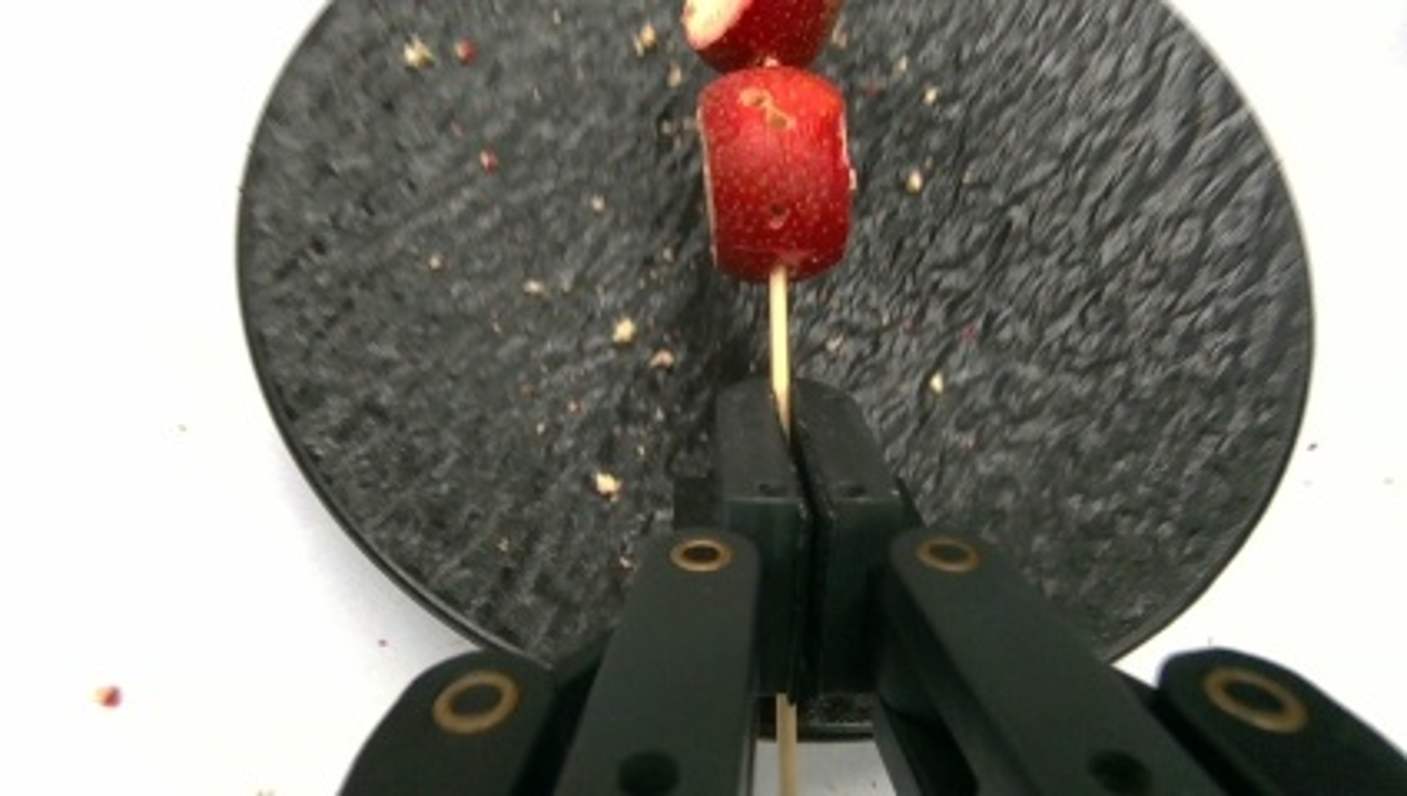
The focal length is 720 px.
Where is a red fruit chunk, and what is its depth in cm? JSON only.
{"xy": [778, 177], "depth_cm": 9.3}
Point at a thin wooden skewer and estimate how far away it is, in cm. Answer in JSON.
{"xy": [784, 757], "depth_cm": 8.9}
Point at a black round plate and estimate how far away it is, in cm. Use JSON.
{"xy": [1076, 280], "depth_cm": 15.0}
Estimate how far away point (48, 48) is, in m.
0.170
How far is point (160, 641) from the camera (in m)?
0.124
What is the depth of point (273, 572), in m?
0.129
